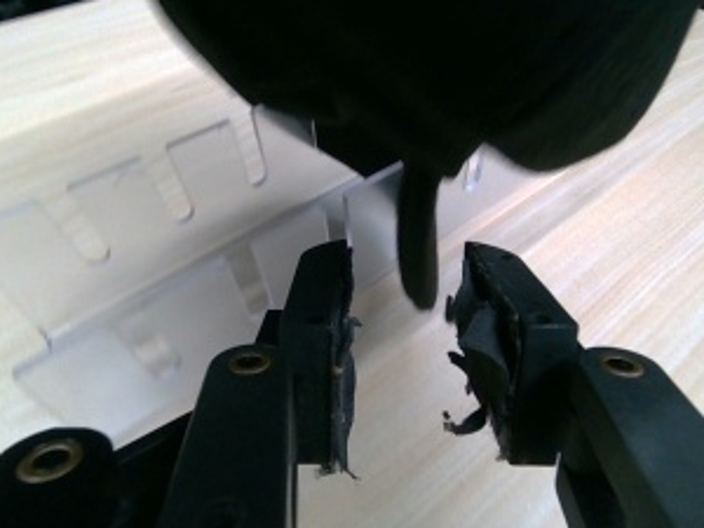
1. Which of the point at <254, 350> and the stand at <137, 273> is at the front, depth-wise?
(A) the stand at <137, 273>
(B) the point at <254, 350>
(B) the point at <254, 350>
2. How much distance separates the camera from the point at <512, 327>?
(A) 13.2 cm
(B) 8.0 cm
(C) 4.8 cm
(B) 8.0 cm
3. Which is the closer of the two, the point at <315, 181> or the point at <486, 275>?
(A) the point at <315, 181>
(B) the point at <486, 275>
(B) the point at <486, 275>
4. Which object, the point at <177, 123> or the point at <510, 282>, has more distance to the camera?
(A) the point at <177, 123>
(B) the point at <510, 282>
(A) the point at <177, 123>
